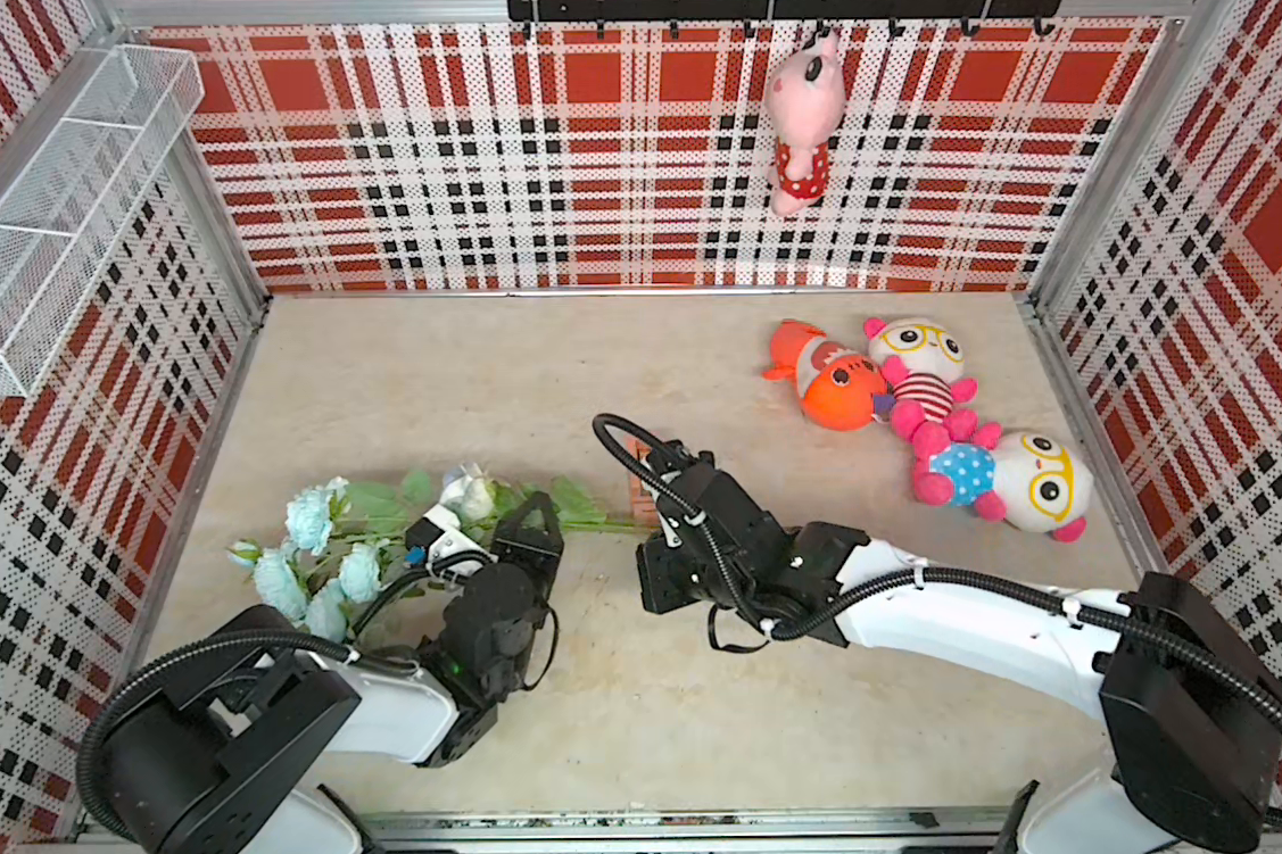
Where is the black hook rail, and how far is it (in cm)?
(970, 7), 90.0 cm
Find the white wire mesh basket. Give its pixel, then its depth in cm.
(6, 304), 71.0 cm
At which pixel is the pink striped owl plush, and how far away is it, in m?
(924, 364), 1.064 m
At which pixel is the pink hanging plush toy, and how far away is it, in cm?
(805, 88), 91.6 cm
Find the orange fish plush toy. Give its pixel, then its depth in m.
(838, 389), 1.013 m
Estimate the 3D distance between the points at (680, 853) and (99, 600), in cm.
67.0
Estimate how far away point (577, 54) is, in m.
0.98
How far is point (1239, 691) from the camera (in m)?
0.41
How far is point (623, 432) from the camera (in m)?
0.72
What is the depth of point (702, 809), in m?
0.81
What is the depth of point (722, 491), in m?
0.64
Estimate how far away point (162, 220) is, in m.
1.05
